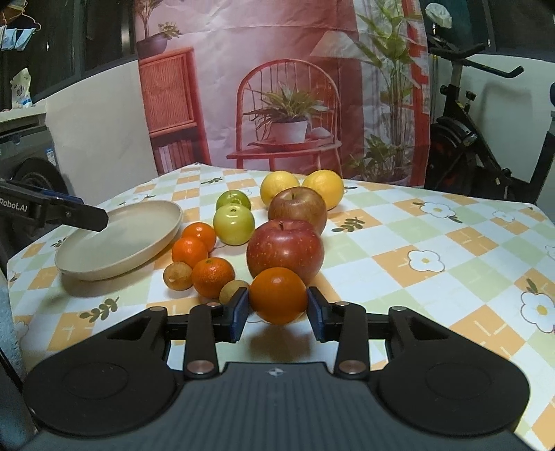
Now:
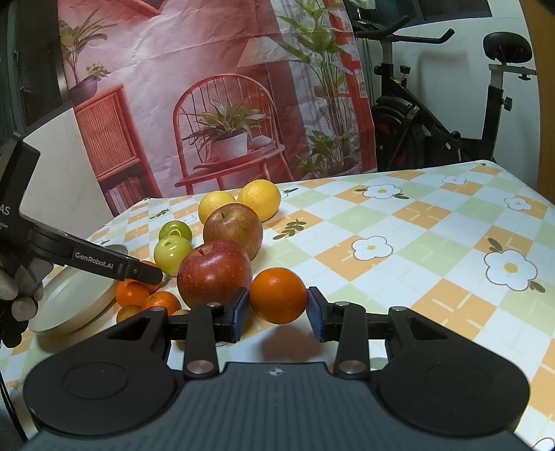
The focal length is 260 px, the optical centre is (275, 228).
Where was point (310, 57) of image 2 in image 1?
[383, 62]
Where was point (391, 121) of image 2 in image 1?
[447, 143]
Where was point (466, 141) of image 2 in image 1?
[516, 181]
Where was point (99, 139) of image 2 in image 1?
[159, 96]
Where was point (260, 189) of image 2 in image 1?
[328, 179]
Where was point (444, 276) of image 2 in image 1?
[486, 303]
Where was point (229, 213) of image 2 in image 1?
[301, 196]
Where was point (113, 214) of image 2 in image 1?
[159, 171]
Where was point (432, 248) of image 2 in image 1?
[479, 275]
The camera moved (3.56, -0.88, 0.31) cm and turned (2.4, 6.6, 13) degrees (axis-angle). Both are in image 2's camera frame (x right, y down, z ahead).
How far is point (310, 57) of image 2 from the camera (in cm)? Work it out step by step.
In image 1: (383, 62)
Lens distortion: too large to triangulate
Estimated depth ≈ 94.8 cm
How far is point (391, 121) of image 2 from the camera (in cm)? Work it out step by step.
In image 1: (447, 143)
Lens distortion: too large to triangulate
Estimated depth ≈ 113.8 cm
